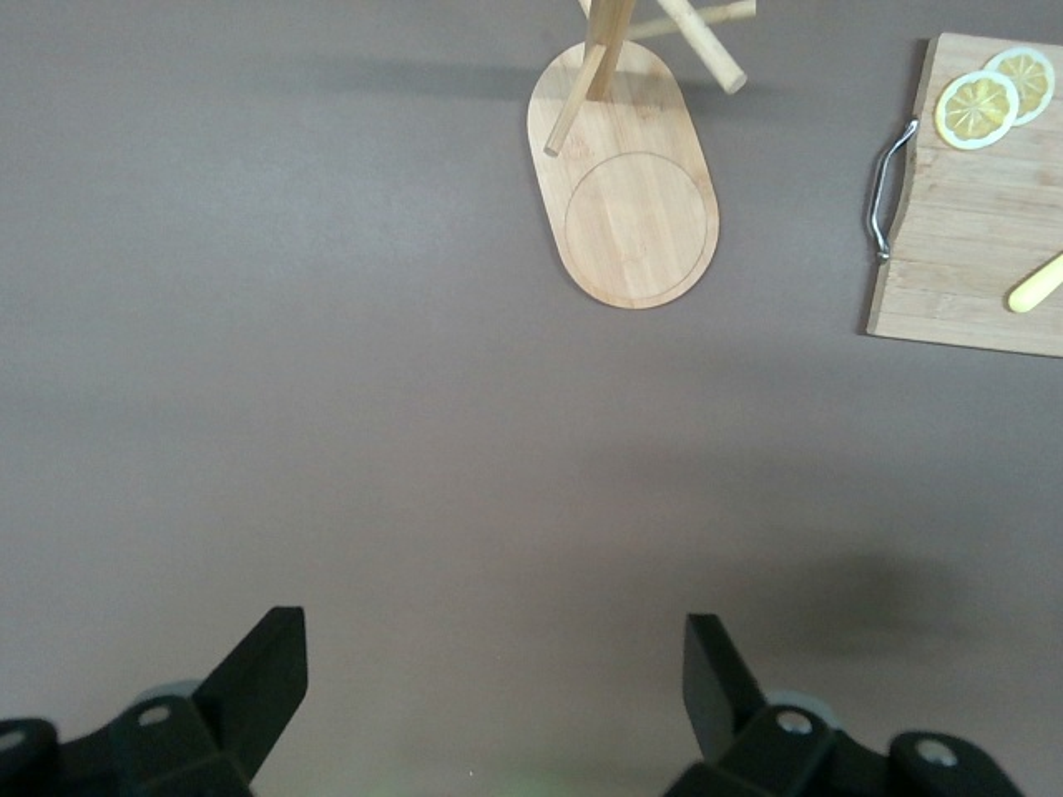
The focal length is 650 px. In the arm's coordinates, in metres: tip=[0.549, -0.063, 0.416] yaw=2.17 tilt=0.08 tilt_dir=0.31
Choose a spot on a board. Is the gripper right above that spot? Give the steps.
Board: at (628, 198)
Where the gripper would land: (535, 399)
Gap right in the picture: about 0.081 m
Gap up in the picture: about 0.170 m
Picture right, in the arm's axes = (cos(yaw), sin(yaw)) = (cos(2.17), sin(2.17)) = (-0.564, 0.826)
Picture up, in the arm's axes = (-sin(yaw), cos(yaw)) = (-0.826, -0.564)
Move = gap right * picture right + gap up * picture up = 0.081 * (-0.564, 0.826) + 0.170 * (-0.826, -0.564) = (-0.186, -0.029) m
New position = tip + move = (0.549, -0.063) + (-0.186, -0.029) = (0.363, -0.092) m
Distance to move = sqrt((-0.186)^2 + (-0.029)^2) = 0.188 m
Lined up (within 0.02 m)? 0.188 >= 0.02, so no
